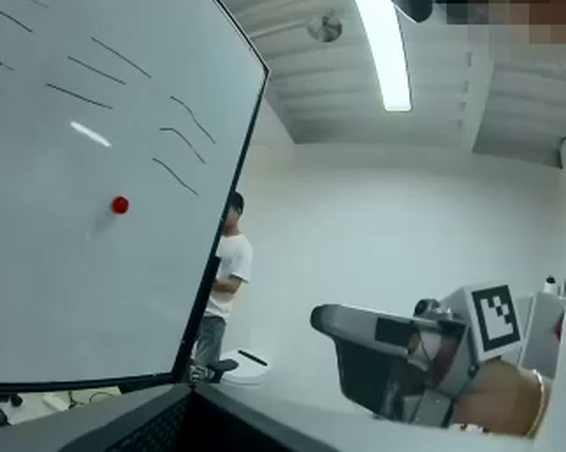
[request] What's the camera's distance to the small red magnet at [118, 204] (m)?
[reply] Close to 0.366 m.
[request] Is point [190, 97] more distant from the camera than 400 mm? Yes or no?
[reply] Yes
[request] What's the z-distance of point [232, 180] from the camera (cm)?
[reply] 65.5 cm.
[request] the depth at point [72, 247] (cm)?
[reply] Roughly 30.2 cm from the viewpoint.
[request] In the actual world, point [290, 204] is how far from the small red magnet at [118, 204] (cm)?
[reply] They're about 226.5 cm apart.
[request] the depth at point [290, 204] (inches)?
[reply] Its depth is about 102.4 in.
